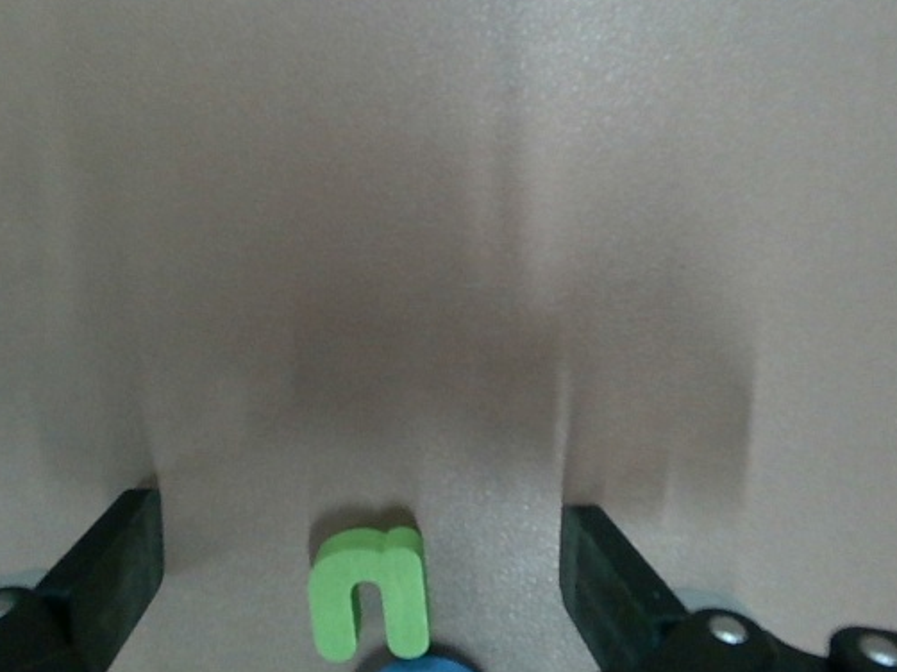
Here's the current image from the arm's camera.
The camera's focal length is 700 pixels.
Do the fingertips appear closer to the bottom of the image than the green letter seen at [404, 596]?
No
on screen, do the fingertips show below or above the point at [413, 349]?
Below
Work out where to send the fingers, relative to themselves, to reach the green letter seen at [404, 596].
Right 0.008 metres, then down 0.000 metres, then back 0.029 metres
